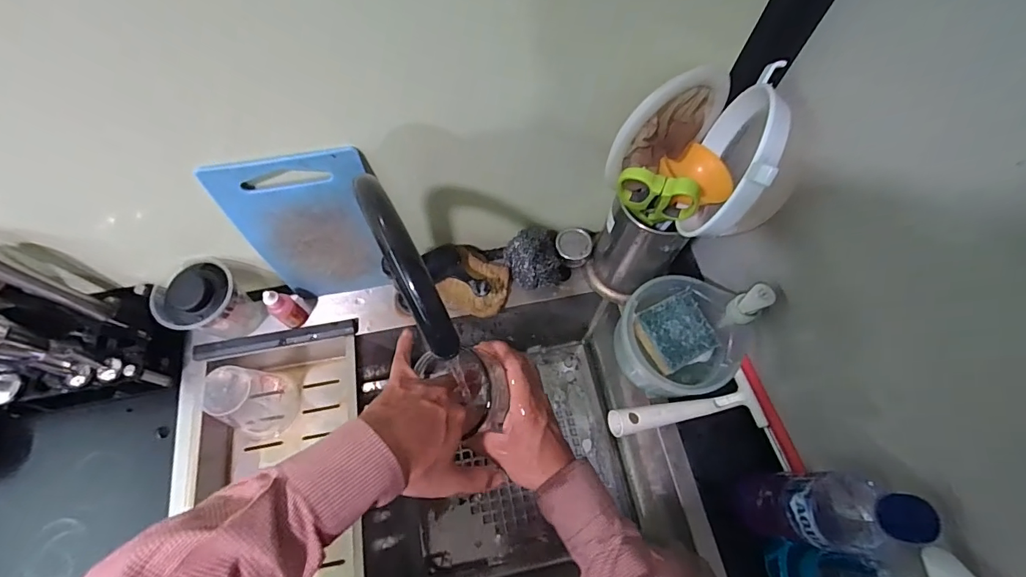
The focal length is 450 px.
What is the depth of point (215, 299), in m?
0.51
